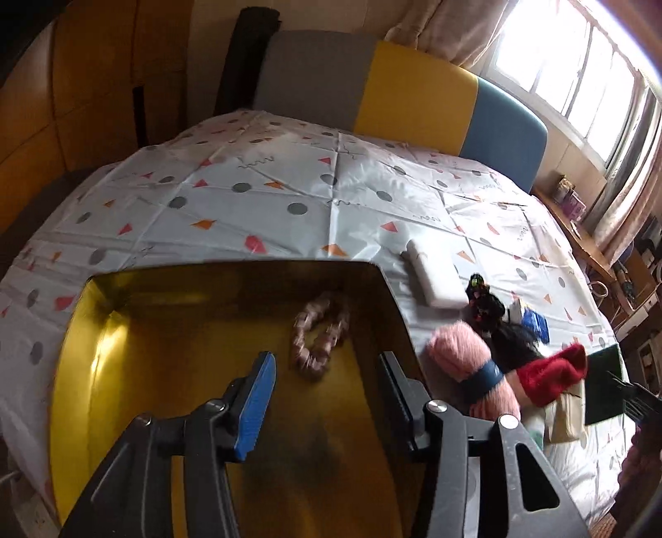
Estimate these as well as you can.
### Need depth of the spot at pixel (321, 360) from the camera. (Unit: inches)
about 7.5 inches

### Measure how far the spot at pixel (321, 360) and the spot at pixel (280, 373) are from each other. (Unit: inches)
about 1.4 inches

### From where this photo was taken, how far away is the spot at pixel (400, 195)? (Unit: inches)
about 17.4 inches

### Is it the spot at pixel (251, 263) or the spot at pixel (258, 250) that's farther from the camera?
the spot at pixel (258, 250)

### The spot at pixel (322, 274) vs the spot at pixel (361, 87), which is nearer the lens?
the spot at pixel (322, 274)

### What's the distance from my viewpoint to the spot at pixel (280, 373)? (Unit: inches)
about 7.7 inches

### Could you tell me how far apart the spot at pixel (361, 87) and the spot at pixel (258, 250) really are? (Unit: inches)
about 29.1 inches

